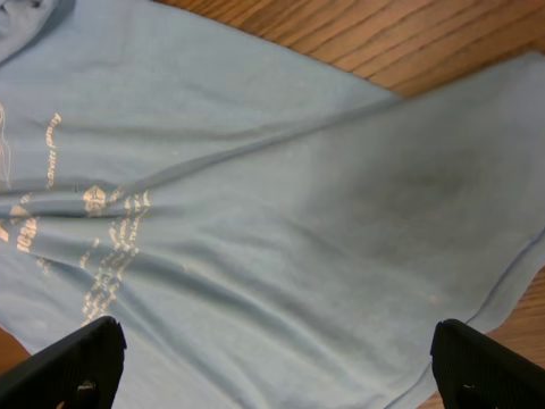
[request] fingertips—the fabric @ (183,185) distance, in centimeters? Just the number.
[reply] 20.2
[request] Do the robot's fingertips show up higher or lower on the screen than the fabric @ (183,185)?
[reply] lower
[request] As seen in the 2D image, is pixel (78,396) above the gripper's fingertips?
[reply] no
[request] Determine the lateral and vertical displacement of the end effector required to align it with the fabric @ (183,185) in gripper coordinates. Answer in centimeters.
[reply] 7.2 to the left, 3.2 down
